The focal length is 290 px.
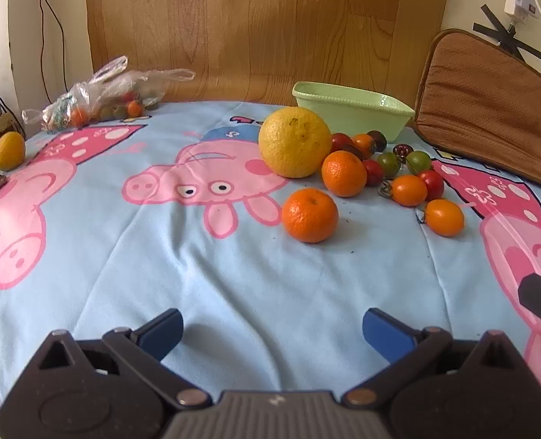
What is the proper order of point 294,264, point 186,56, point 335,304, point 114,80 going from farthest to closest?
1. point 186,56
2. point 114,80
3. point 294,264
4. point 335,304

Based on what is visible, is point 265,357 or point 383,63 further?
point 383,63

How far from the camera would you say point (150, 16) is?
456mm

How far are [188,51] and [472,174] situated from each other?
0.560 m

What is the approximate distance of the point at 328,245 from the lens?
0.641 feet

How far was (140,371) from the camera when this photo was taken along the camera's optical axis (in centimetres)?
6.3

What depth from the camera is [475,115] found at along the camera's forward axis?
43.8 centimetres

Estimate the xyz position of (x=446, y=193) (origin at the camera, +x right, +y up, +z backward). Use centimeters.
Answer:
(18.5, 3.1, -26.0)

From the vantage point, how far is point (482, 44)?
35.3cm

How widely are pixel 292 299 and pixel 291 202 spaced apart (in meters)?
0.065

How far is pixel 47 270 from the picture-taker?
0.548ft

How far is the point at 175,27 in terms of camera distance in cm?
47.1

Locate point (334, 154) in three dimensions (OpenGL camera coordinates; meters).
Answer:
(0.054, 0.056, -0.236)

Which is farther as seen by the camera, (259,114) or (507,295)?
(259,114)

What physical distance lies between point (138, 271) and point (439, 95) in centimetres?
56.2

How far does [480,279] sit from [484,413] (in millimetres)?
175

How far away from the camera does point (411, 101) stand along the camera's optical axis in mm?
482

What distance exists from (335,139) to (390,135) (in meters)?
0.121

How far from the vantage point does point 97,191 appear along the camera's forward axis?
0.805 ft

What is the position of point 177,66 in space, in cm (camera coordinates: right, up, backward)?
(-20.0, 33.2, -53.0)

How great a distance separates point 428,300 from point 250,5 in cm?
54.1

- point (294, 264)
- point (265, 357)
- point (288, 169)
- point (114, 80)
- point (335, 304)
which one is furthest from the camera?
point (114, 80)

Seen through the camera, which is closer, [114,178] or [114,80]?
[114,178]
